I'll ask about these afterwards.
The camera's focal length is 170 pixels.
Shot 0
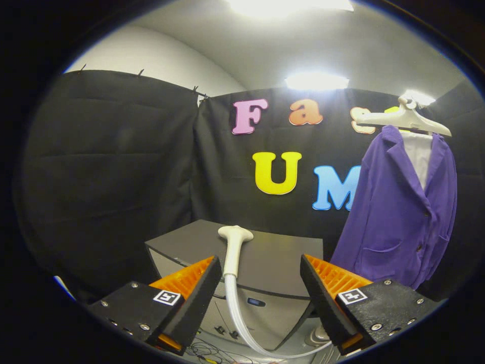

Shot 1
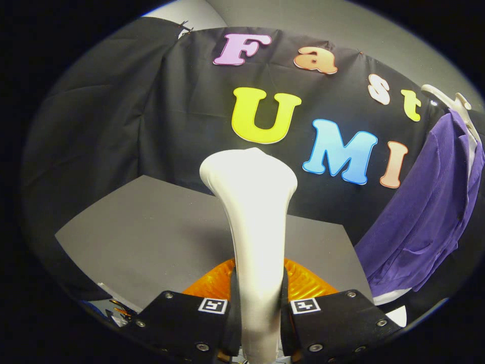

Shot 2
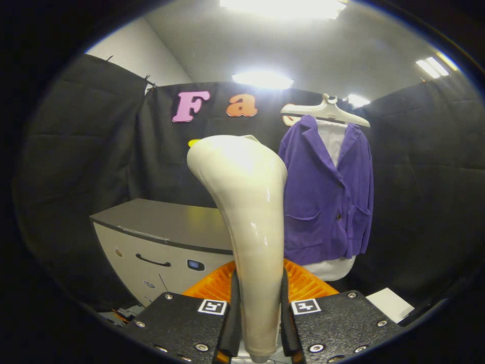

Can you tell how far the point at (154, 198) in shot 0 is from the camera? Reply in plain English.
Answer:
It's roughly 952 mm from the lens.
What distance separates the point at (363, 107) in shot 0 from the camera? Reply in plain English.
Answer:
It's about 784 mm away.
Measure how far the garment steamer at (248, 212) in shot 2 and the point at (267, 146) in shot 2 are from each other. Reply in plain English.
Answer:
~1060 mm
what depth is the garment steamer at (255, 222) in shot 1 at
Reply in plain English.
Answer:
Estimated at 113 mm.
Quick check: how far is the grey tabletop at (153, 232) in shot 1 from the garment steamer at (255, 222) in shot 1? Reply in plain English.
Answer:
Best guess: 222 mm.
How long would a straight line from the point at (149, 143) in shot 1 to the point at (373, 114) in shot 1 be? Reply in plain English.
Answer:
Somewhere around 1165 mm.
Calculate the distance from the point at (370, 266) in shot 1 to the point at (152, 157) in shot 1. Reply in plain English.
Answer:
About 987 mm apart.
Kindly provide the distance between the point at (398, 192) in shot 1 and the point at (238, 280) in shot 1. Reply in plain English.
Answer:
I get 354 mm.
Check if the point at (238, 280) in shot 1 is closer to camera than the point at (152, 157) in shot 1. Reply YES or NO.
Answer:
YES
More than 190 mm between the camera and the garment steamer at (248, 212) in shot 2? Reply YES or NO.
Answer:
NO
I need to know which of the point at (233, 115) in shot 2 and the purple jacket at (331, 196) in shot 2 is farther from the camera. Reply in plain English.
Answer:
My answer is the point at (233, 115) in shot 2.
